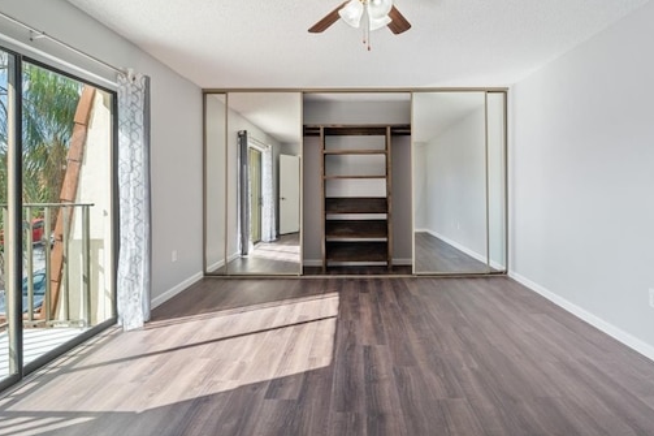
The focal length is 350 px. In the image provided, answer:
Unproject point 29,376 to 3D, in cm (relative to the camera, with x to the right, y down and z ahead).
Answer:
(-175, 93, 231)

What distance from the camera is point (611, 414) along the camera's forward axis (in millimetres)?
1667

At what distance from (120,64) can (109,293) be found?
6.14 feet

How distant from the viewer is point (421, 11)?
228 centimetres

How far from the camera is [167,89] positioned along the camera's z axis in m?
3.57

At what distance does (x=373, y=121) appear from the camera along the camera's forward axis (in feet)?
15.4

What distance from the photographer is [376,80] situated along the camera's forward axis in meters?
3.78

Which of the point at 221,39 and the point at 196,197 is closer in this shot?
the point at 221,39

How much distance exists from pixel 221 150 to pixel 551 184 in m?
3.83

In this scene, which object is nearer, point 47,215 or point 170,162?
point 47,215

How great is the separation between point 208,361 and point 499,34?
3219mm

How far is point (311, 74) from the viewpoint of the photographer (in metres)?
3.65

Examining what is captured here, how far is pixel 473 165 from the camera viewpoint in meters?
4.44

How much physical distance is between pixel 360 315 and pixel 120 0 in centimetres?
291

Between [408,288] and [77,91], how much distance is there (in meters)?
3.49

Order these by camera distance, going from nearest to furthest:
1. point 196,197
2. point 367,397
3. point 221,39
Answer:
1. point 367,397
2. point 221,39
3. point 196,197

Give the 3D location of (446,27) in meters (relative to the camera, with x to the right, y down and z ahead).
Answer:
(0.92, -1.46, 2.51)

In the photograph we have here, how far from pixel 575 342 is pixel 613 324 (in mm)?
379

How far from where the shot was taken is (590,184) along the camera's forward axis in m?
2.65

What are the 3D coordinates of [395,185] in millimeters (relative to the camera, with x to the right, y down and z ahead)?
(990, -470, 4827)

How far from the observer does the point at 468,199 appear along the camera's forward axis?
457 centimetres

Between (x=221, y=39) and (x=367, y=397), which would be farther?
(x=221, y=39)

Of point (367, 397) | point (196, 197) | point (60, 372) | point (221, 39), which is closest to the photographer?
point (367, 397)
